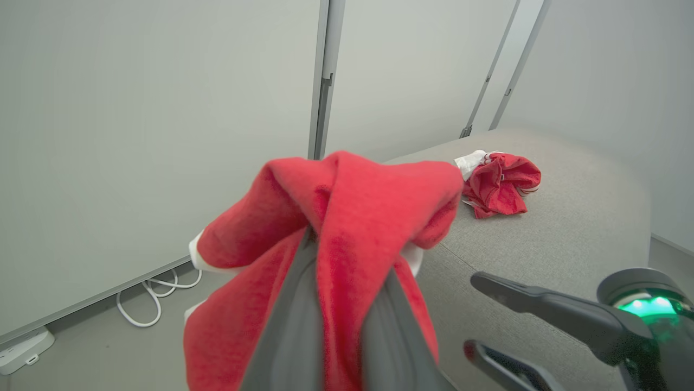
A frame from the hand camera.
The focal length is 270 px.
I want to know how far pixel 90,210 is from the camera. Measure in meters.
about 0.469 meters
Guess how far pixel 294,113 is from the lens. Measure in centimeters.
about 69.1 centimeters
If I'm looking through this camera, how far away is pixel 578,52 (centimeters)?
about 108.6 centimeters
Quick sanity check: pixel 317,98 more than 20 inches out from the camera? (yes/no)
yes
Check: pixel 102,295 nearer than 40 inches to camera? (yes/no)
yes
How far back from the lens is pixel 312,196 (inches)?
about 3.2 inches
